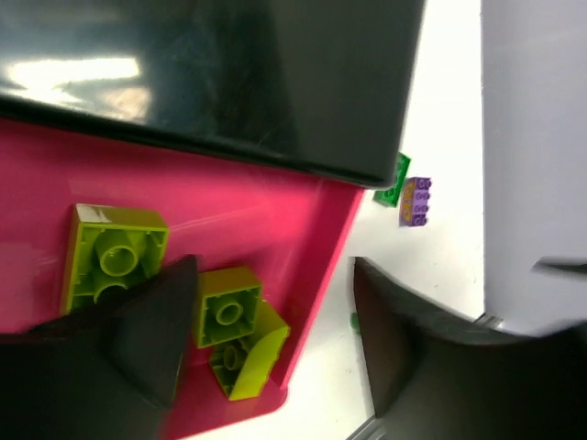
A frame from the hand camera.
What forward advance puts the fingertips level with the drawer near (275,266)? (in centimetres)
About 3 centimetres along the axis.
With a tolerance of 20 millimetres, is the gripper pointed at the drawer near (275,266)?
no
